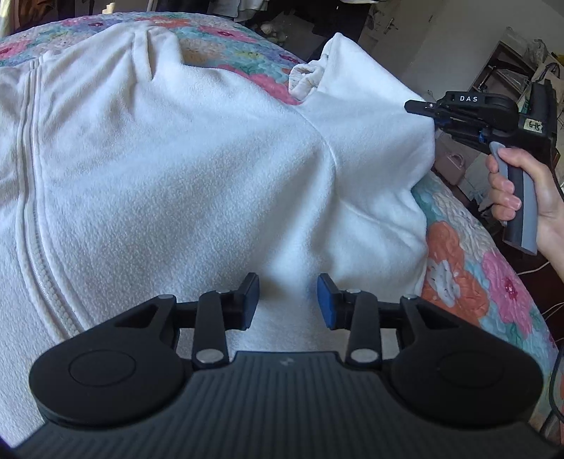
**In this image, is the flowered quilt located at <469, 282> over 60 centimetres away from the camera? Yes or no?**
no

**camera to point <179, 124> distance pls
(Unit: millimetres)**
Close to 215 millimetres.

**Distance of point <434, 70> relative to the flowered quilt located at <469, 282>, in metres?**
Roughly 3.04 metres.

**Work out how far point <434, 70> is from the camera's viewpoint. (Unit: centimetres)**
Depth: 229 centimetres.

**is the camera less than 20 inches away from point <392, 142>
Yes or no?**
yes

